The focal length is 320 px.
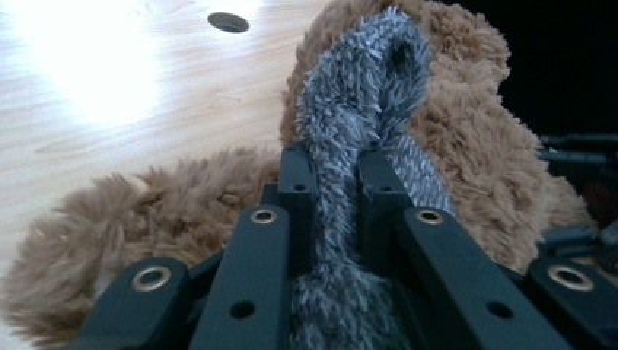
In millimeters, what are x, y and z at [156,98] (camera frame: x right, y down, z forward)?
(-130, -65, 268)

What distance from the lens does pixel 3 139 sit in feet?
0.673

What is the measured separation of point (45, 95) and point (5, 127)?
0.039 meters

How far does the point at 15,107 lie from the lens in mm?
224

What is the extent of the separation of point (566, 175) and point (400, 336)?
24.2cm

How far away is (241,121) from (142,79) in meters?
0.096

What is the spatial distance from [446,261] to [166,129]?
239 mm

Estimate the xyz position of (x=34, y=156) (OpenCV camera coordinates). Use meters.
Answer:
(-0.178, -0.012, 0.203)

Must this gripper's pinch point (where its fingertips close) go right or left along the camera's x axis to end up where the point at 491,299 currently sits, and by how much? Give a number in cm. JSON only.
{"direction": "right", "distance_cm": 2.6}

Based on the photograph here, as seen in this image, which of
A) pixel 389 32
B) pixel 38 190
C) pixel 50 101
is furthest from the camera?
pixel 50 101

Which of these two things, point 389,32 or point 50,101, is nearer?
point 389,32

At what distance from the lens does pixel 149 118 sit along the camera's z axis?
0.251 meters

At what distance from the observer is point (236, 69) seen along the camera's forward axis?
12.89 inches

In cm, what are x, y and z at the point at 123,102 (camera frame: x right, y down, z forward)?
(-15.0, -5.9, 25.4)

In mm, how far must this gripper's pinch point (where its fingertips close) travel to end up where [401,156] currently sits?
31

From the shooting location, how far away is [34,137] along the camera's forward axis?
212mm

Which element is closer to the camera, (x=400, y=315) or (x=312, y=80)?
(x=400, y=315)

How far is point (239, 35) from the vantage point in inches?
14.77

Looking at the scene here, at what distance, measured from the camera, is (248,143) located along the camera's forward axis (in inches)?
10.38

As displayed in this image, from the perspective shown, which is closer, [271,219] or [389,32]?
[271,219]

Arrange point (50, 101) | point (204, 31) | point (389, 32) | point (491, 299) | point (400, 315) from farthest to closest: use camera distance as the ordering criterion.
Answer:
point (204, 31), point (50, 101), point (389, 32), point (400, 315), point (491, 299)

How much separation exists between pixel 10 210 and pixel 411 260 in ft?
0.722

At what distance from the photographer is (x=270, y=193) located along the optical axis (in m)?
0.094

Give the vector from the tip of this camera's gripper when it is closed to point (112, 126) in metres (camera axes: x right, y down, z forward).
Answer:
(-0.152, -0.032, 0.128)

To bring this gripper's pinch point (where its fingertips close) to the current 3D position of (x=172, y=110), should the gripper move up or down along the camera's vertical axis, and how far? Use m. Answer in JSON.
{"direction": "up", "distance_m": 0.050}

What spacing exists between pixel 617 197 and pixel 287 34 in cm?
36.8

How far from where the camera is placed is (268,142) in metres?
0.270
